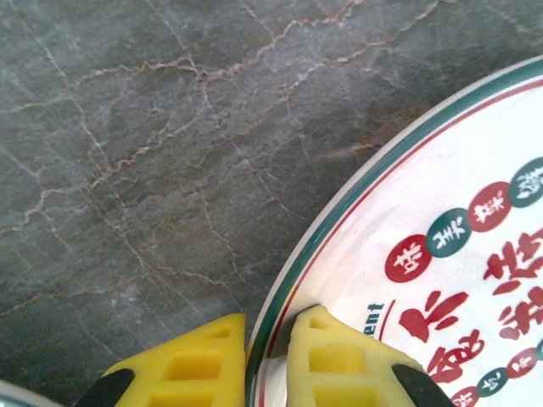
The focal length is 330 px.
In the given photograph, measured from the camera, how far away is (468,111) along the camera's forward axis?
83 mm

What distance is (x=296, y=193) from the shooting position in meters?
0.09

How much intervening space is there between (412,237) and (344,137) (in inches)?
1.44

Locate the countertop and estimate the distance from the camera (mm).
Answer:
[153, 153], 79 mm

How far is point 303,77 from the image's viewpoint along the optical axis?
0.08 m

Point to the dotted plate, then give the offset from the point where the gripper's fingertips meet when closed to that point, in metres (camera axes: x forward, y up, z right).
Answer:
(441,246), offset (0.008, 0.022, 0.052)

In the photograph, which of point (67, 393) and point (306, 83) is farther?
point (67, 393)

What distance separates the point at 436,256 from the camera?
0.337 feet

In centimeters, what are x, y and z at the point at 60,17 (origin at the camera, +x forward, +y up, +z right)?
(6.4, 3.6, -4.0)

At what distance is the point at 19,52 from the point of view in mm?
65

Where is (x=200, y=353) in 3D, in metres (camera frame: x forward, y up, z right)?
(0.071, -0.032, -0.014)

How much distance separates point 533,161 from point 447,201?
2.8 cm

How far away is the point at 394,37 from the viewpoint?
0.08m

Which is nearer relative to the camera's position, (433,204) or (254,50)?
(254,50)

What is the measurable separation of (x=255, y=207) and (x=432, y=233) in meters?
0.05

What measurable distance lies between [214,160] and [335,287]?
0.05 m

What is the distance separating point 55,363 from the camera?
0.318ft

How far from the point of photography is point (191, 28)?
70 millimetres
